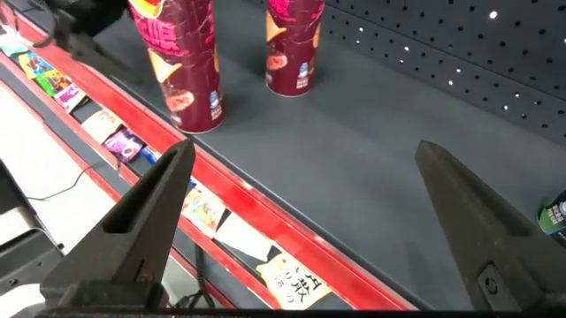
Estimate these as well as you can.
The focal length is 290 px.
1. Checking: how far is the spot at (138, 63) from my camera right now (cm)? Leave out the unit.
42
2. the spot at (517, 83) further from lens than the spot at (40, 125)
Reply YES or NO.
NO
3. In three-dimensional space, how far apart are the spot at (517, 83) and the spot at (40, 125) (cm)? Leave out the unit.
187
4. depth check: the spot at (387, 179) vs the spot at (24, 235), which is farther
spot at (24, 235)
5. Distance of the spot at (378, 135) from camera < 20 cm? Reply YES or NO.
NO
6. depth from camera for the spot at (505, 139)
[cm] Leave out the unit.
37
7. Next, the distance between the spot at (138, 63) and the spot at (387, 179). [cm] Leave out the unit.
37
